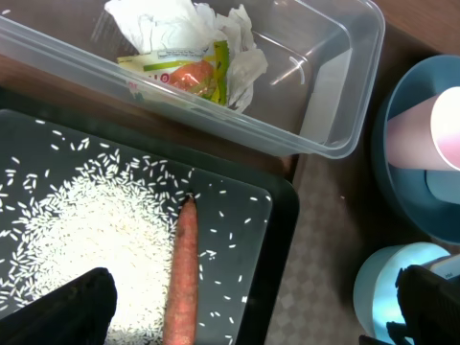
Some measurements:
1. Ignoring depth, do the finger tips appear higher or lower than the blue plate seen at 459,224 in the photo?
Lower.
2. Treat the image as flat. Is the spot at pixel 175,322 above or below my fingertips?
Below.
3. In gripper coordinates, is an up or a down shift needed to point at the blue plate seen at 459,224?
Down.
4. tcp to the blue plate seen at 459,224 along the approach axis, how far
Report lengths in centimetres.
21.3 centimetres.
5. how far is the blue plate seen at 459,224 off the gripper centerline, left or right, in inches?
Right 9.0 inches.
